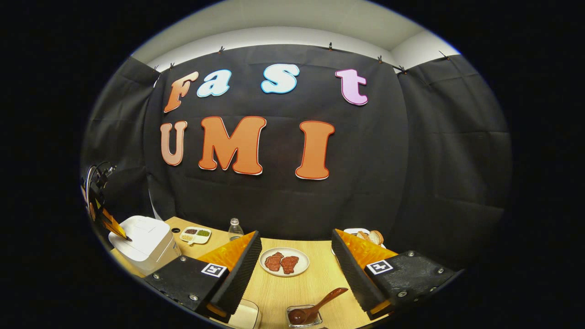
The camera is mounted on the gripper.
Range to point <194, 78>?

0.568m

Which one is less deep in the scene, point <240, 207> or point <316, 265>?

Point <316, 265>

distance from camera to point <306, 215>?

0.691m

